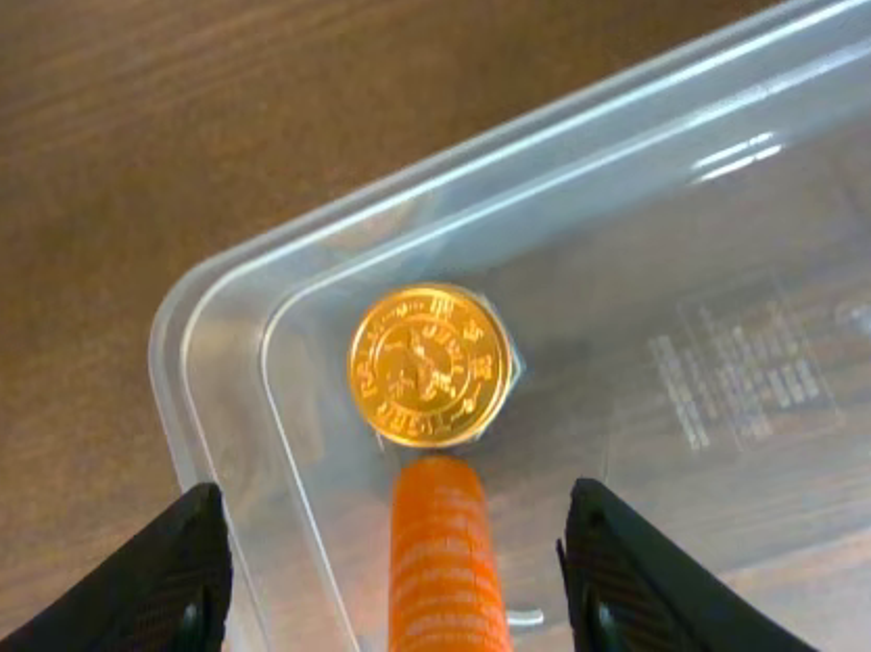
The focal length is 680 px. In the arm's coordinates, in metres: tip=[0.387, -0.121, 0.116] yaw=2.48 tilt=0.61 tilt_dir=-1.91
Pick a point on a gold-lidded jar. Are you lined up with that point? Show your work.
Gold-lidded jar: pixel (431, 366)
Going straight down, the gripper lands at: (457, 454)
Error right in the image ≈ -0.006 m
Error up in the image ≈ 0.019 m
Image right, in the arm's axes = (cos(yaw), sin(yaw)) = (cos(2.48), sin(2.48)) = (-0.789, 0.614)
Image up, in the arm's axes = (-sin(yaw), cos(yaw)) = (-0.614, -0.789)
Move = error right · image right + error up · image up = -0.006 · (-0.789, 0.614) + 0.019 · (-0.614, -0.789) = (-0.007, -0.019) m
Goal = tip + move = (0.387, -0.121) + (-0.007, -0.019) = (0.380, -0.140) m
Distance to move = √((-0.007)² + (-0.019)²) = 0.02025 m
Lined up (within 0.02 m)? 0.02025 ≥ 0.02, so no
